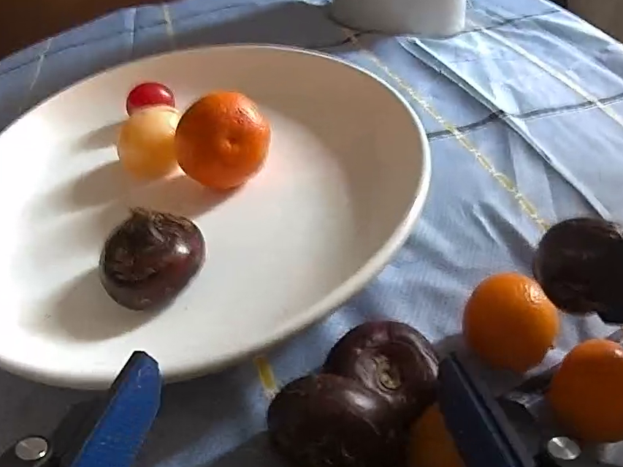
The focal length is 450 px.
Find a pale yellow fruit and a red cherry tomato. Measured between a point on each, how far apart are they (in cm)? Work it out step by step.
Pale yellow fruit: at (144, 143), depth ~ 22.5 cm
Red cherry tomato: at (150, 96), depth ~ 26.5 cm
Gap across the image ~ 4.3 cm
Depth gap = 26.5 - 22.5 = 4.0 cm
Total distance = sqrt(gap across the image**2 + depth gap**2) = sqrt(4.3**2 + 4.0**2) = 5.9 cm
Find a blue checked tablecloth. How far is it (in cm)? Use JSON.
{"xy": [561, 114], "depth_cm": 28.4}
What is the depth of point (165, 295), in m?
0.17
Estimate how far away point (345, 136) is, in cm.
24.8
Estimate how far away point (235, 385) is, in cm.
16.1
